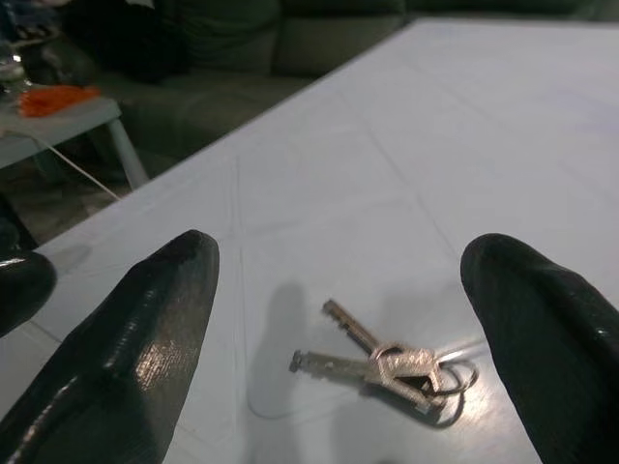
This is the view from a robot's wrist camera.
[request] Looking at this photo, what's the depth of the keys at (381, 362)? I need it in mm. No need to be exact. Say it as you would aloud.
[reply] One hundred fifty-one millimetres
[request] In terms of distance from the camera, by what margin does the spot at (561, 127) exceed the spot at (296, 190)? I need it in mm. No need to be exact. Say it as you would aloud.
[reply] Fifty-six millimetres
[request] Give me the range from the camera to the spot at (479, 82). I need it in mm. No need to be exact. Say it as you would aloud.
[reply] Four hundred thirteen millimetres
